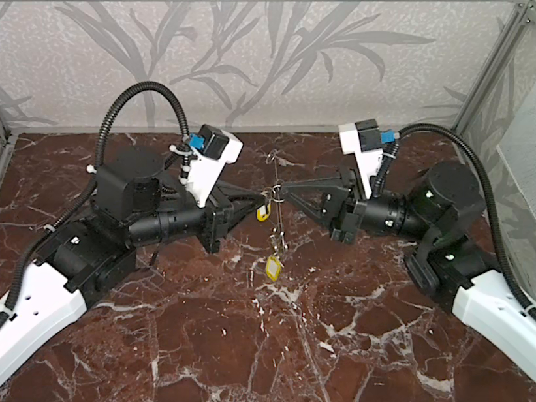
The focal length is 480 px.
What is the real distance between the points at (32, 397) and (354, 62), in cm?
96.7
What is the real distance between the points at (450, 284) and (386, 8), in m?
0.689
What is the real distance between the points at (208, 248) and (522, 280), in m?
0.810
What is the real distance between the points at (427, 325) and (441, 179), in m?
0.486
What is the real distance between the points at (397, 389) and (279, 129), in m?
0.667
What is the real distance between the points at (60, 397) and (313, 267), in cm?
53.4
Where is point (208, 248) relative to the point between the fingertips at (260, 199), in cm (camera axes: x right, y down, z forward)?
-7.0, 5.6, -6.4
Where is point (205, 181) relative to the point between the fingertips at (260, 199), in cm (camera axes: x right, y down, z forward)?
-7.4, -2.6, -7.8
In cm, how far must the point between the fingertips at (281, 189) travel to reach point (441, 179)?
19.3
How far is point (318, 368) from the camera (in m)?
0.862
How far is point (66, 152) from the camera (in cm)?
120.5
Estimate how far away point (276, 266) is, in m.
0.656
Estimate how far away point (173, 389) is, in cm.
83.8
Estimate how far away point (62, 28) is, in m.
1.058
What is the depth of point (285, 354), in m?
0.876
